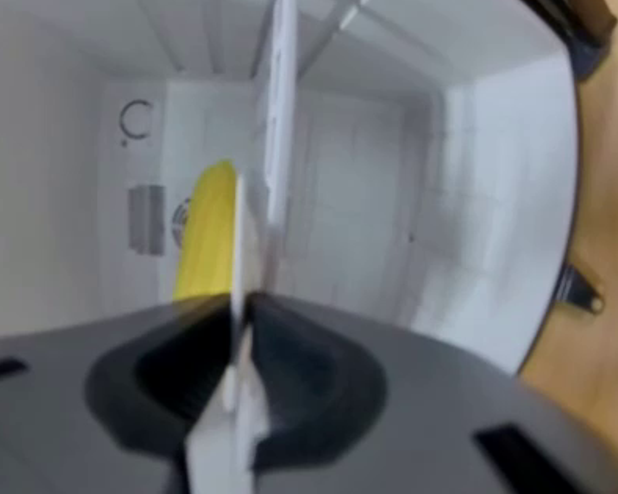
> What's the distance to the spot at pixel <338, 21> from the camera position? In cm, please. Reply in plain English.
Seen from the camera, the spot at pixel <338, 21> lies at a depth of 10.5 centimeters.
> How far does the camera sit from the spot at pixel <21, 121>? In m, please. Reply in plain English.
The spot at pixel <21, 121> lies at roughly 0.065 meters from the camera.
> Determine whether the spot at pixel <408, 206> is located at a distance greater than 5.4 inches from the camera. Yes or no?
yes
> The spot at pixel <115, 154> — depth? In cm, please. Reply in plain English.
In camera coordinates, the spot at pixel <115, 154> has a depth of 18.4 centimeters.
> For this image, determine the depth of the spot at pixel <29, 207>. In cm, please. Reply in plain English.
From where the picture was taken, the spot at pixel <29, 207> is about 9.4 centimeters away.
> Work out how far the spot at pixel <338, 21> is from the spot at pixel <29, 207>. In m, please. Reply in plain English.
The spot at pixel <338, 21> and the spot at pixel <29, 207> are 0.255 meters apart.
